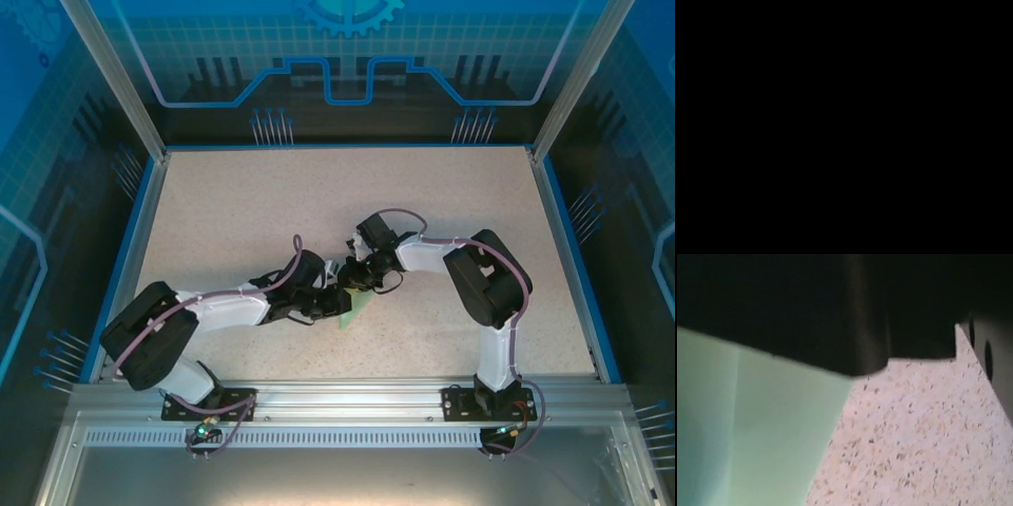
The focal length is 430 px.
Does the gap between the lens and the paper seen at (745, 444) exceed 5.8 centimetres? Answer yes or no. Yes
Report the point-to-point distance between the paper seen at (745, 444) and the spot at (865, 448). 5.4 centimetres
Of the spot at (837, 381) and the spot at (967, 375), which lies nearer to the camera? The spot at (837, 381)
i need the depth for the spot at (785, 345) 6.1 centimetres
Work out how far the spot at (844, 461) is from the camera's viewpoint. 16.0 centimetres
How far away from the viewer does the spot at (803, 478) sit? 14.7 centimetres
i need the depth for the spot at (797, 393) 14.0 centimetres
